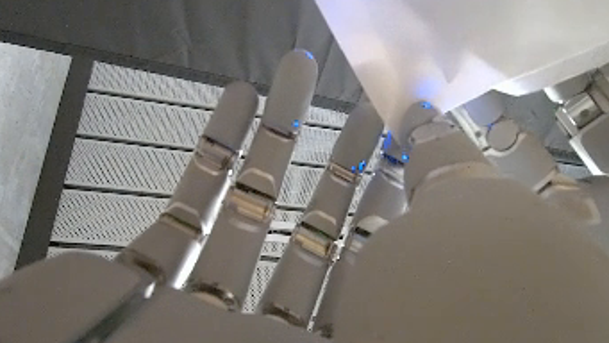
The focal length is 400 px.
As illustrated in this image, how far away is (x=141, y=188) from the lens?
1.40m

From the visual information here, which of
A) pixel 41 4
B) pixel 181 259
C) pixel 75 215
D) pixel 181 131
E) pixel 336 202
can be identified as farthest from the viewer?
pixel 181 131

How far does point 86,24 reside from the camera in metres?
0.76

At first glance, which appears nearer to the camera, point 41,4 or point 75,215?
point 41,4

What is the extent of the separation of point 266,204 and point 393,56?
2.45 inches

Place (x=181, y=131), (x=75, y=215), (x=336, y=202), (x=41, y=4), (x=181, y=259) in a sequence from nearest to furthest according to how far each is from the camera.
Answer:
(x=181, y=259)
(x=336, y=202)
(x=41, y=4)
(x=75, y=215)
(x=181, y=131)

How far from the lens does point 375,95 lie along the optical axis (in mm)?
142

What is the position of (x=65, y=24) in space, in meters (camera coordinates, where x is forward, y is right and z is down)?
(0.763, -0.436, -0.243)

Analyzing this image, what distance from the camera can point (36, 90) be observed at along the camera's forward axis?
4.179 ft

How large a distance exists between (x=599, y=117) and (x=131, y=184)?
1414mm

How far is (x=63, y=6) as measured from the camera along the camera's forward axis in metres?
0.73

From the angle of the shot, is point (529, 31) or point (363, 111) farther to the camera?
point (363, 111)

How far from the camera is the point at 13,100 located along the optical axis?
1.14 metres

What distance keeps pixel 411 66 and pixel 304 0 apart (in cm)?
61.0

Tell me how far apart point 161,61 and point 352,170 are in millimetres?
768

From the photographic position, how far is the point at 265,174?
5.08 inches

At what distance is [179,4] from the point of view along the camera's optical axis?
71.8 centimetres

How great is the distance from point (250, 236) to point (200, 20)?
0.70m

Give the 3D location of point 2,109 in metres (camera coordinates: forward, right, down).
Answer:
(1.090, -0.805, -0.145)

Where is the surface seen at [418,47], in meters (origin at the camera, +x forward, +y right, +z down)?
(0.133, 0.037, -0.036)

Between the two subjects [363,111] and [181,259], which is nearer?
[181,259]

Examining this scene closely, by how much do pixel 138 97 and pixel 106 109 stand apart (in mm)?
122

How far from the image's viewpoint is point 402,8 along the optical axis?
0.13 m
